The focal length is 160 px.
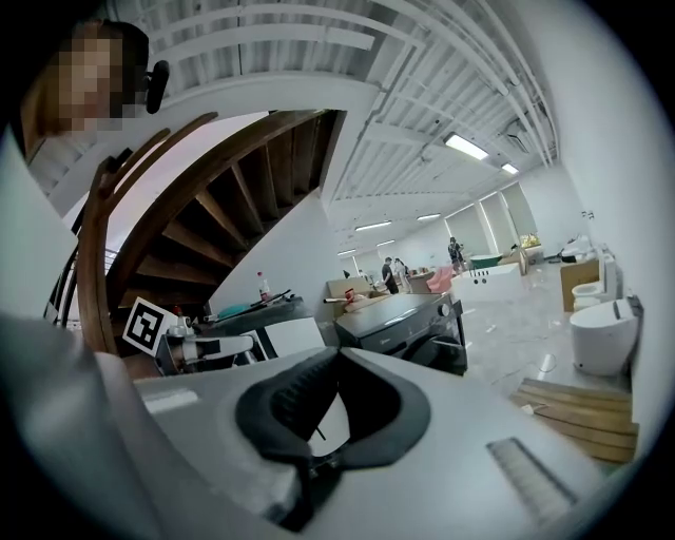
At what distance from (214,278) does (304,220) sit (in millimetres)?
1377

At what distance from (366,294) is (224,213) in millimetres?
1844

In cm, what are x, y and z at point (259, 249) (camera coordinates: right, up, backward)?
(-99.0, 25.4, -189.7)

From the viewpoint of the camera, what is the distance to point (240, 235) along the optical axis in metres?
1.630

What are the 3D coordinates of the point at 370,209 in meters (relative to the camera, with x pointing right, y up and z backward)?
(0.858, 1.564, -3.943)

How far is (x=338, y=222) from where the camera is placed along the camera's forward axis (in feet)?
13.876

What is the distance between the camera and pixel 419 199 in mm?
4112

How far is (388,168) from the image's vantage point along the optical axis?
2.369 meters

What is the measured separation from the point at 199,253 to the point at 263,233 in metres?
0.911

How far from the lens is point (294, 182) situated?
71.74 inches

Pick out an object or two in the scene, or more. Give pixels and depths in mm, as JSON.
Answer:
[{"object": "machine", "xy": [405, 313], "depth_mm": 744}]

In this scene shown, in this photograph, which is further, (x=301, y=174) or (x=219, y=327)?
(x=301, y=174)

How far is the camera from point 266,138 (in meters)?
0.785

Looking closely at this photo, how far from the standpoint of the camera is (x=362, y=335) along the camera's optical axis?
2.123 ft

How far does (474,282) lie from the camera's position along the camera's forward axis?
9.323 ft

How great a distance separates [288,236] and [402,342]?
1.852 m

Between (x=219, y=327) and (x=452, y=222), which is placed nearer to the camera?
(x=219, y=327)

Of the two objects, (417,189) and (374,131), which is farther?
(417,189)
